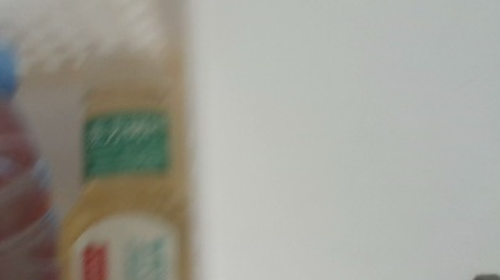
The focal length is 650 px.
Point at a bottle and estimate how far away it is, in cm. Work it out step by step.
Pixel: (125, 225)
Opposite edges: (59, 257), (187, 253)
Span in the image = √((187 - 59)² + (257 - 253)²) = 128 px
True span ≈ 4.9 cm
Depth = focal length × true span / span in the image = 650 × 4.9 / 128 = 24.9 cm
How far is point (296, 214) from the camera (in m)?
0.354
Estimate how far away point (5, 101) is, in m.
0.268
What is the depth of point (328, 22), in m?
0.373
